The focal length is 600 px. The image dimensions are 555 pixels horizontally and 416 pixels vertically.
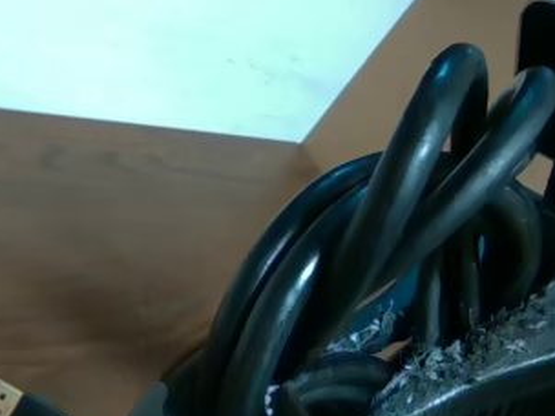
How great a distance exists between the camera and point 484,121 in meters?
0.10

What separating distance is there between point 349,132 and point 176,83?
1.214ft

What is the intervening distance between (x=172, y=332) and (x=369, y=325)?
487mm

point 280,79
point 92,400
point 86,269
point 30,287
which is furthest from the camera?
point 280,79

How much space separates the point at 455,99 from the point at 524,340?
0.07 meters

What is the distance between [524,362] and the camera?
0.13 m

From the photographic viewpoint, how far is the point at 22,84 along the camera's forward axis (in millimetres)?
681

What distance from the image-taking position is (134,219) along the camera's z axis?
0.69m

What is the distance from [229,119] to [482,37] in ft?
1.34

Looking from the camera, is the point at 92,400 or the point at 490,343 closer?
the point at 490,343

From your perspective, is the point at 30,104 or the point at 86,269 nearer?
the point at 86,269

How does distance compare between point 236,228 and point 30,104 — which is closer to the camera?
point 30,104

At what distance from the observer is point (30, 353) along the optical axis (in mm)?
480

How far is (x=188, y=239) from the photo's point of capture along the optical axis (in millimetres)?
720

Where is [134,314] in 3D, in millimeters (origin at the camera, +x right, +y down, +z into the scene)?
(-144, 107, 581)

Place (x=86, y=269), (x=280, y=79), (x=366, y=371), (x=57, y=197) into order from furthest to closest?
1. (x=280, y=79)
2. (x=57, y=197)
3. (x=86, y=269)
4. (x=366, y=371)

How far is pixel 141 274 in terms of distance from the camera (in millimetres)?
628

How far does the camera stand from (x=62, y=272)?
0.56 m

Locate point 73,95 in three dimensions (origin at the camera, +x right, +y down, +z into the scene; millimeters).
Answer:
(-261, -143, 737)

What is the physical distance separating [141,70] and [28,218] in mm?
277

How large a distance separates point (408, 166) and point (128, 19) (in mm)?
685

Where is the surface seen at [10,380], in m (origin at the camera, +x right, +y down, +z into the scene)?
(-0.213, 0.137, 0.452)

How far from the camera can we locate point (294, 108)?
41.09 inches
